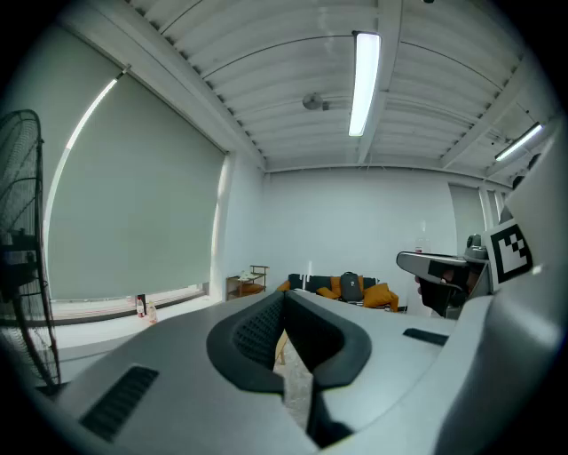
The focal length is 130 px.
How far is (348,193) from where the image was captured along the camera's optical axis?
285.1cm

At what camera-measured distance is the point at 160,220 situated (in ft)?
3.984

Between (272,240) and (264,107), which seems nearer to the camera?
(264,107)

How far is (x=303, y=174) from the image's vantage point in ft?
10.465

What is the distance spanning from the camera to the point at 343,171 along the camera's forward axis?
294.9 cm

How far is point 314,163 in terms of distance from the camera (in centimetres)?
291.9

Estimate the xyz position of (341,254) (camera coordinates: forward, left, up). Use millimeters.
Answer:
(2699, -1166, -610)

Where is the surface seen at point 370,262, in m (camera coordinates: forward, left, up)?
(2.515, -1.773, -0.774)

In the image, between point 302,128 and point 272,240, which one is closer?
point 302,128

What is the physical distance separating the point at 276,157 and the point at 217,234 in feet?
7.382

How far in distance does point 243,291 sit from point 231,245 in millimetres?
806

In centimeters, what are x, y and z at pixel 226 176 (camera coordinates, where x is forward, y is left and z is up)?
(216.9, 103.1, 86.1)

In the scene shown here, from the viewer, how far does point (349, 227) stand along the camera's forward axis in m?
2.741

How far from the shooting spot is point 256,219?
296.8 cm

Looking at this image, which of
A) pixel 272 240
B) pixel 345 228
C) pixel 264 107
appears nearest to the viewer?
pixel 264 107

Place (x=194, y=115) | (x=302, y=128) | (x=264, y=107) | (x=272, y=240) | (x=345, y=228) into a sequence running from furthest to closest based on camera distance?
(x=272, y=240)
(x=345, y=228)
(x=302, y=128)
(x=264, y=107)
(x=194, y=115)

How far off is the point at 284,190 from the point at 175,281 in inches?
110.36

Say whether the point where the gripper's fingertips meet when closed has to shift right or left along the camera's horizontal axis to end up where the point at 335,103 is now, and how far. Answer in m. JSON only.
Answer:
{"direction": "right", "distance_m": 0.734}

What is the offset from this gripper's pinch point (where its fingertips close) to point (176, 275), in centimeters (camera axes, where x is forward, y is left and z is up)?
(126.0, 139.1, -58.0)

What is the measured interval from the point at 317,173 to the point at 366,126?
1.540 m

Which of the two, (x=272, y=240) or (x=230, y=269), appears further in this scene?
(x=272, y=240)

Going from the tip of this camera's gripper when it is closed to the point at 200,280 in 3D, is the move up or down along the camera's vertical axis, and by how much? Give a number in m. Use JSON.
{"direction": "down", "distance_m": 0.761}

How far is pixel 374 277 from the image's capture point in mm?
2433

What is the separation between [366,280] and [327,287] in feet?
2.729

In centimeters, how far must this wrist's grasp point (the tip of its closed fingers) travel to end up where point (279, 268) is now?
300.0

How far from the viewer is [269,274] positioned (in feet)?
9.800

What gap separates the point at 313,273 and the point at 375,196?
7.214 feet
